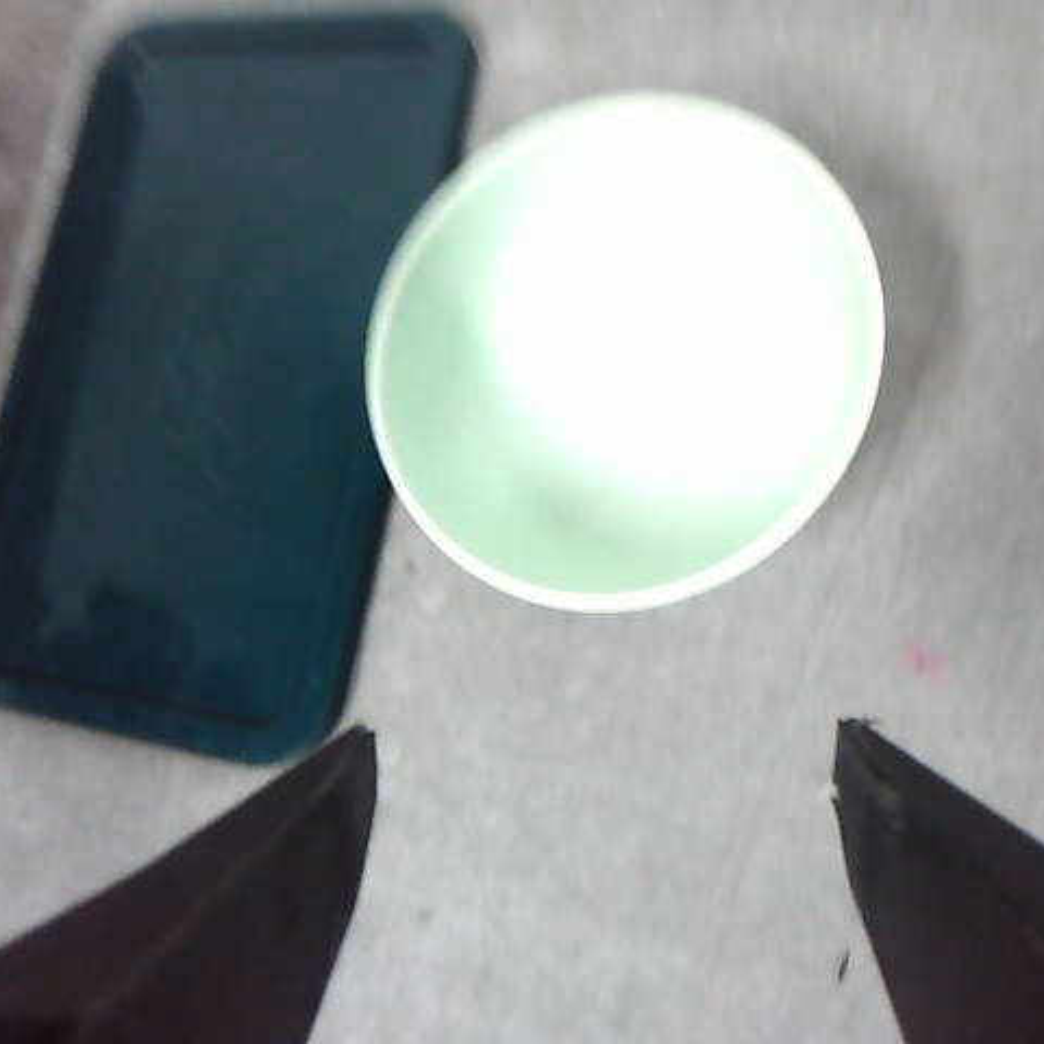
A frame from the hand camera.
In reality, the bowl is 13.8 cm wide.
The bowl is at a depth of 31.2 cm.
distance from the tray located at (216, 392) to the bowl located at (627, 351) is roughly 14.6 cm
